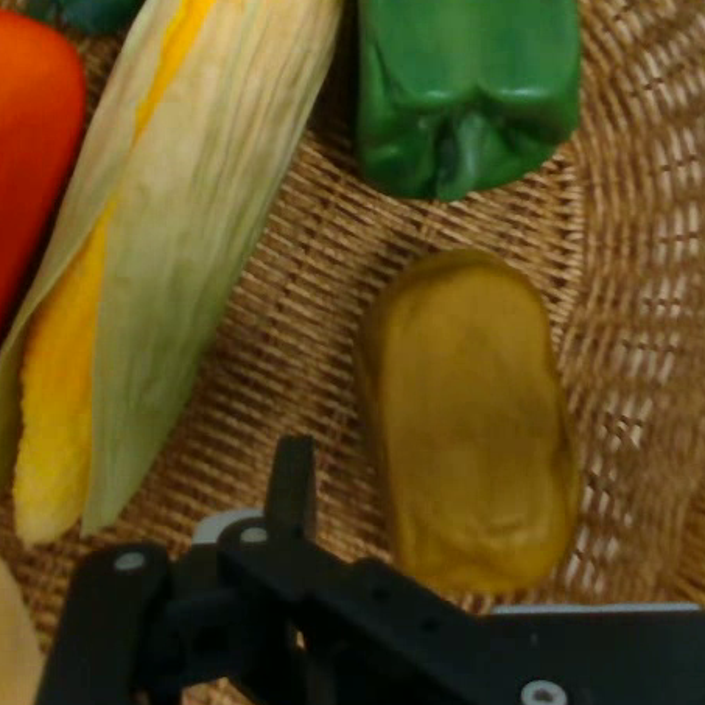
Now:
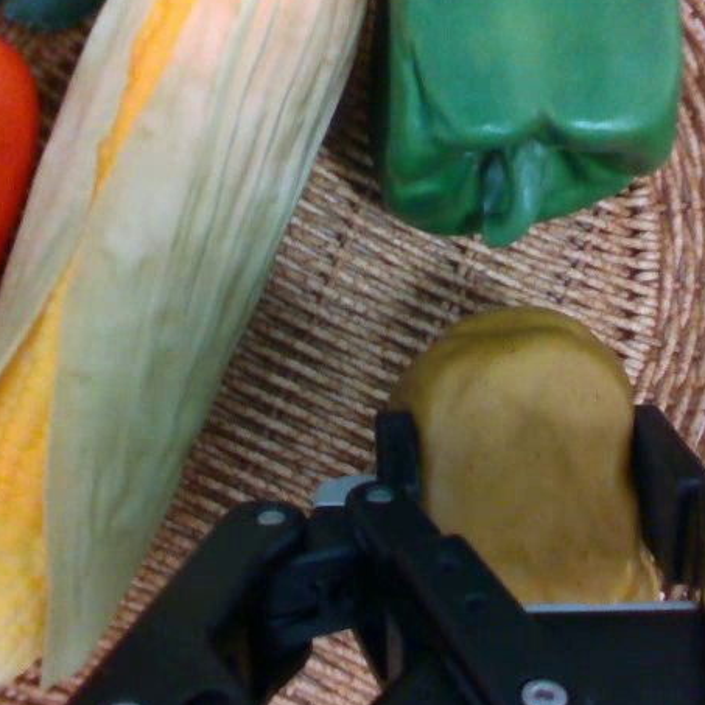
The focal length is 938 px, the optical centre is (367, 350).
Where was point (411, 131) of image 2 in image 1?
[376, 100]
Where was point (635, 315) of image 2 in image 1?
[566, 267]
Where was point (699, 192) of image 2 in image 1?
[615, 169]
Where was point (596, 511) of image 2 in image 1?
[521, 384]
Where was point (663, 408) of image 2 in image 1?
[590, 341]
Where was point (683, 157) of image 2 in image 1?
[601, 142]
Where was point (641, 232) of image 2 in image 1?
[569, 201]
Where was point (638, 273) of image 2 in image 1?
[568, 233]
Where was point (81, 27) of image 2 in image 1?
[116, 36]
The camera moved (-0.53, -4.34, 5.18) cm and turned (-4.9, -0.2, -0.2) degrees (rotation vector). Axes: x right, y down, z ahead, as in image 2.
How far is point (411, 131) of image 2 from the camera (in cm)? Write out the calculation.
Same point in image 1: (376, 100)
Lens distortion: small
Without the rotation = (376, 100) rotated by (4.9, 0.2, 0.2) degrees = (381, 12)
Parallax in y = 12 - 131 = -119 px
Pixels from centre = 12 - 350 = -338 px
Depth = (focal length × move down - pixels from centre × move ahead) / parallax = (938 × (-4.34) - (-338) × 5.18) / (-119) = (-4070.92 - (-1750.84)) / (-119) = -2320.08 / (-119) = 19.5 cm
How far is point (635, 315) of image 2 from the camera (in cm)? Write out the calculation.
Same point in image 1: (566, 267)
Lens distortion: small
Without the rotation = (566, 267) rotated by (4.9, 0.2, 0.2) degrees = (572, 186)
Parallax in y = 186 - 315 = -129 px
Pixels from centre = 186 - 350 = -164 px
Depth = (focal length × move down - pixels from centre × move ahead) / parallax = (938 × (-4.34) - (-164) × 5.18) / (-129) = (-4070.92 - (-849.52)) / (-129) = -3221.4 / (-129) = 25.0 cm
